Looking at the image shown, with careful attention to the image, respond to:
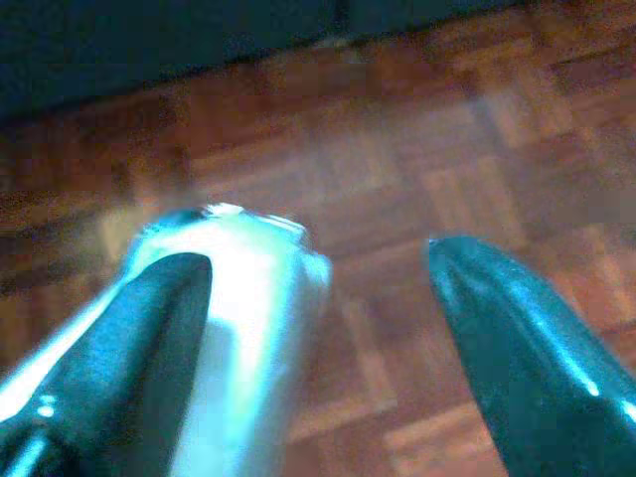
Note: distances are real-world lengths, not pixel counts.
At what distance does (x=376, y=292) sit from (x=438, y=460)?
0.690 feet

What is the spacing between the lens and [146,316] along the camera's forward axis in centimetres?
6.7

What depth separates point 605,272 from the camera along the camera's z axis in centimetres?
53.6

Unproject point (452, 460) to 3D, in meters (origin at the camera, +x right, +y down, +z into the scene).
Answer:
(0.161, 0.270, 0.470)

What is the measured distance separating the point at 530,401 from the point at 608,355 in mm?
14

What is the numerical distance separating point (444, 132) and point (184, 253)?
0.513 meters

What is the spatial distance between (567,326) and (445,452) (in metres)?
0.491

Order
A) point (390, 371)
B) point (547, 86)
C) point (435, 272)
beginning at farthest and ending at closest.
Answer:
point (547, 86) → point (390, 371) → point (435, 272)

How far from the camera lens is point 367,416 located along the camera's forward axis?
0.468m

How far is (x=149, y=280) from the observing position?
77mm

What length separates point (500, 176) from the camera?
541 millimetres

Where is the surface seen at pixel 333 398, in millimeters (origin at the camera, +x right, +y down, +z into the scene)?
(19, 194, 468)

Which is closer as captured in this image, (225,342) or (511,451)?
(511,451)

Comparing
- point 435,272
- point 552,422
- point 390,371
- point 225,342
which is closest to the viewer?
point 552,422

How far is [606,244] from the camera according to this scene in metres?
0.541

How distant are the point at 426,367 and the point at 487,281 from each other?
1.479 feet

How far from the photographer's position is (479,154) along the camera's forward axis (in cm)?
54.2

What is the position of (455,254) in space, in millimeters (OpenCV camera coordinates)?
(30, 5, 87)

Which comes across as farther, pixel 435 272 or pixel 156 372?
pixel 435 272

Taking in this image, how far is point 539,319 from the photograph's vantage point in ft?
0.207

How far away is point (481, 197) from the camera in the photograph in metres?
0.532

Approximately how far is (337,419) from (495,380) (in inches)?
17.16

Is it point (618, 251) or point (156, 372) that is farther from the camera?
point (618, 251)
